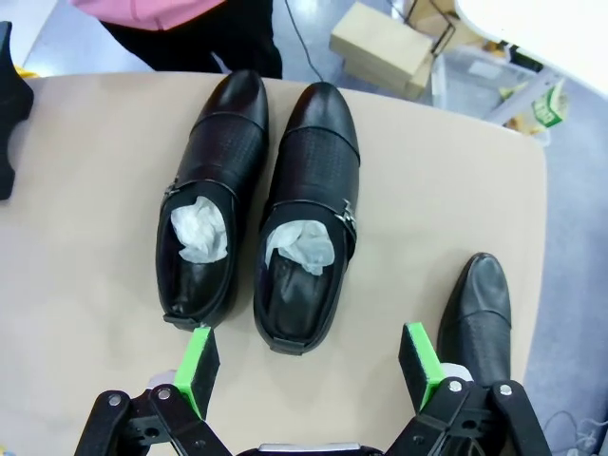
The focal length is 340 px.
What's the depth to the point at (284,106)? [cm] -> About 37 centimeters.
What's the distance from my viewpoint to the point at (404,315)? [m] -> About 0.35 meters.
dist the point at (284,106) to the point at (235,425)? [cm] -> About 36 centimeters.
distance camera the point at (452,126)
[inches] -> About 15 inches.
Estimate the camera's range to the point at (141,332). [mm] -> About 348 millimeters.
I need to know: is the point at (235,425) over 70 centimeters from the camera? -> Nope.
